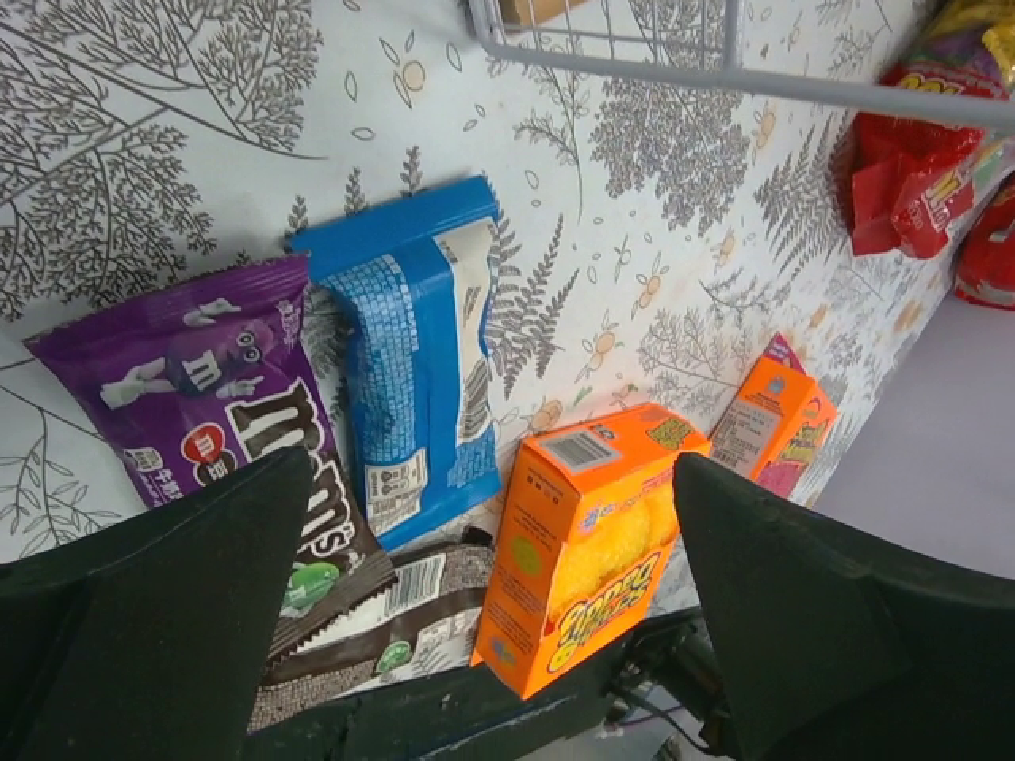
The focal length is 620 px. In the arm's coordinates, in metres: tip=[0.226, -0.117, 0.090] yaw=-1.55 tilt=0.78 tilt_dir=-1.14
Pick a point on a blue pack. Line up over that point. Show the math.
Blue pack: pixel (403, 265)
Spot straight below the gripper: (369, 373)
Gap right in the image ≈ 0.015 m
Gap up in the image ≈ 0.029 m
Image right, in the arm's axes = (cos(yaw), sin(yaw)) = (cos(-1.55), sin(-1.55)) = (0.021, -1.000)
Image up, in the arm's axes = (-sin(yaw), cos(yaw)) = (1.000, 0.021)
Move = gap right × image right + gap up × image up = 0.015 × (0.021, -1.000) + 0.029 × (1.000, 0.021) = (0.029, -0.014) m
Goal = tip + move = (0.226, -0.117) + (0.029, -0.014) = (0.255, -0.131) m
Length of the move = √(0.029² + (-0.014)²) = 0.032 m
Lined up already (within 0.02 m)? 0.032 ≥ 0.02, so no
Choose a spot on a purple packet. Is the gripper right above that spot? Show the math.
Purple packet: pixel (192, 376)
Spot straight below the gripper: (369, 373)
Gap right in the image ≈ -0.046 m
Gap up in the image ≈ 0.016 m
Image right, in the arm's axes = (cos(yaw), sin(yaw)) = (cos(-1.55), sin(-1.55)) = (0.021, -1.000)
Image up, in the arm's axes = (-sin(yaw), cos(yaw)) = (1.000, 0.021)
Move = gap right × image right + gap up × image up = -0.046 × (0.021, -1.000) + 0.016 × (1.000, 0.021) = (0.015, 0.046) m
Goal = tip + move = (0.226, -0.117) + (0.015, 0.046) = (0.241, -0.071) m
Length of the move = √(0.015² + 0.046²) = 0.048 m
Lined up (within 0.02 m)? 0.048 ≥ 0.02, so no
